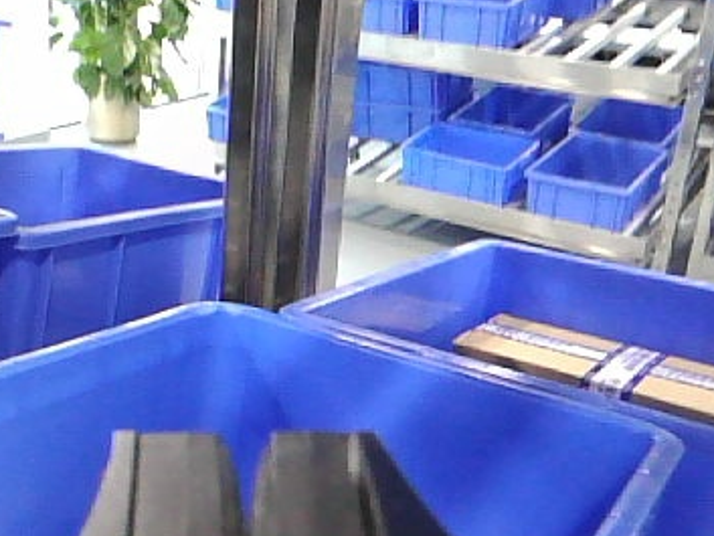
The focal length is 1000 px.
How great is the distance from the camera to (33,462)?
0.560 m

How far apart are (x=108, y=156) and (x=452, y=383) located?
754mm

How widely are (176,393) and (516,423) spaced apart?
0.226m

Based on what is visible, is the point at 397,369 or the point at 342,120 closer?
the point at 397,369

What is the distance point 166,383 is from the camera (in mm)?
671

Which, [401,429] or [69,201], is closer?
[401,429]

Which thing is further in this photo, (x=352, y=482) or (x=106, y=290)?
(x=106, y=290)

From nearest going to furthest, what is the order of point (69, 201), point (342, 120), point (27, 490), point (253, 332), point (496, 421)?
point (27, 490) → point (496, 421) → point (253, 332) → point (342, 120) → point (69, 201)

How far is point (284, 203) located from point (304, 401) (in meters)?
0.371

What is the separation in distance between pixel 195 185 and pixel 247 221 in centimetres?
21.7

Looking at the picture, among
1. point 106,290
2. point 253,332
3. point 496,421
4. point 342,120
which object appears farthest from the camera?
point 342,120

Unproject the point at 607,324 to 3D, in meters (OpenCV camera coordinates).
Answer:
(0.254, 0.057, 1.073)

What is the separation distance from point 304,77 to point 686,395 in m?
0.455

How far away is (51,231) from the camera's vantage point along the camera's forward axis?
840mm

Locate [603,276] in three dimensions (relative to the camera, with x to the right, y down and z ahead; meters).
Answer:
(0.251, 0.007, 1.071)

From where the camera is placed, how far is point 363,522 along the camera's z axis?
101 mm

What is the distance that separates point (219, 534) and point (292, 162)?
94.3 centimetres

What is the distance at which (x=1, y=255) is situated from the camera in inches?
31.62

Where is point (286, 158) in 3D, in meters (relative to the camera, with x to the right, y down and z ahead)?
(-0.073, -0.113, 1.029)

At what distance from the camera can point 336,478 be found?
108 millimetres

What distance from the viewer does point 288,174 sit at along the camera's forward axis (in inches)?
40.71

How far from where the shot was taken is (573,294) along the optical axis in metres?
1.087

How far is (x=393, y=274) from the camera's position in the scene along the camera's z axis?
2.972 ft
